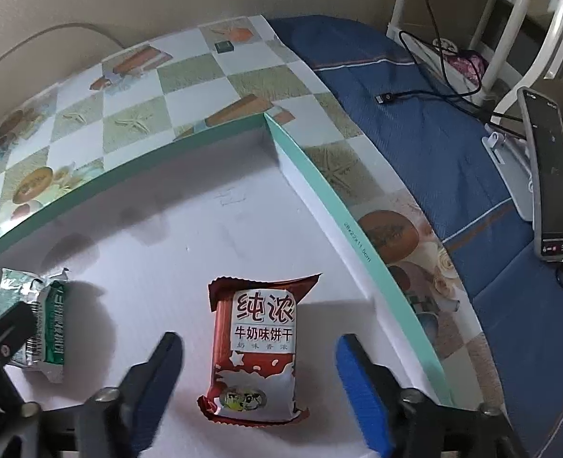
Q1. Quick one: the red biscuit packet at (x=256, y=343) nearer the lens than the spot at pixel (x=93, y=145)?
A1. Yes

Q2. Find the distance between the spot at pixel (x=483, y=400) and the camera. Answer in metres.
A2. 0.142

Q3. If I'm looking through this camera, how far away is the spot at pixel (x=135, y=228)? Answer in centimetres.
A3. 18.3

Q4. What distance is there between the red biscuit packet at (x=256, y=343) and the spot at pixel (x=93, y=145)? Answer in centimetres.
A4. 23.1

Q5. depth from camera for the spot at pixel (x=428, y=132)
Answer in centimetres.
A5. 25.9

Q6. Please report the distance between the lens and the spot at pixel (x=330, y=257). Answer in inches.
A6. 7.2

